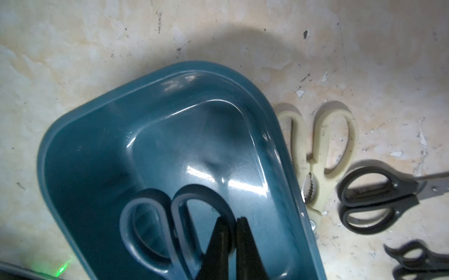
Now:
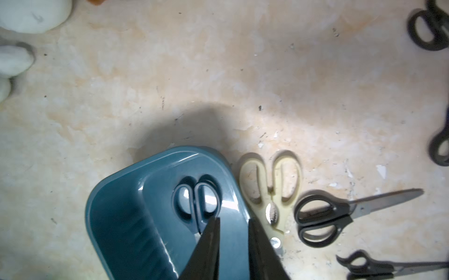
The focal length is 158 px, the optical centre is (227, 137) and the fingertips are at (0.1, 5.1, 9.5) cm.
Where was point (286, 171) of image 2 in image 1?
[333, 132]
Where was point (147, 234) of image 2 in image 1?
[140, 207]
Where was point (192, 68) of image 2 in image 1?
out of view
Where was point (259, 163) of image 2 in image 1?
[296, 118]
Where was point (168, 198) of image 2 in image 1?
[168, 163]
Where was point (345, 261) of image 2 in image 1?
[396, 252]
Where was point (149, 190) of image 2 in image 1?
[141, 151]
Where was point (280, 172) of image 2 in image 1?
[327, 133]
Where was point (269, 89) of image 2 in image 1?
[322, 3]
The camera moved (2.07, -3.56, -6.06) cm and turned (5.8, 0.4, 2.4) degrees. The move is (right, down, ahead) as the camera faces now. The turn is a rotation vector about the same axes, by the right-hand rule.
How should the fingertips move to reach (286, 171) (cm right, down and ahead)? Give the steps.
Same point in image 1: (333, 132)
Lens distortion: small
Without the rotation = (333, 132) rotated by (-5.8, -0.4, -2.4) degrees = (331, 144)
Shift in x = 331 − 286 = 45 px
Pixels from centre = 331 − 227 = 104 px
Depth = (focal length × move right − pixels from centre × move ahead) / shift = (158 × 2.07 − 104 × (-6.06)) / 45 = (327.06 − (-630.24)) / 45 = 957.3 / 45 = 21.3 cm
Right of the camera ≈ 7.9 cm
Down from the camera ≈ 4.2 cm
Offset = (right, down, depth) − fingertips = (7.9, 4.2, 21.3) − (0.1, 5.1, 9.5) = (7.8, -0.9, 11.8) cm
Would the fingertips close on that exact spot? no
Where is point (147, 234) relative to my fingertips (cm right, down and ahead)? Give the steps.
Same point in image 1: (140, 207)
Lens distortion: small
Without the rotation = (140, 207) rotated by (-5.8, -0.4, -2.4) degrees = (137, 231)
Shift in x = 137 − 147 = -10 px
Pixels from centre = 137 − 227 = -90 px
Depth = (focal length × move right − pixels from centre × move ahead) / shift = (158 × 2.07 − (-90) × (-6.06)) / (-10) = (327.06 − 545.4) / (-10) = -218.34 / (-10) = 21.8 cm
Right of the camera ≈ -11.1 cm
Down from the camera ≈ 12.5 cm
Offset = (right, down, depth) − fingertips = (-11.1, 12.5, 21.8) − (0.1, 5.1, 9.5) = (-11.2, 7.4, 12.3) cm
Would the fingertips close on that exact spot? no
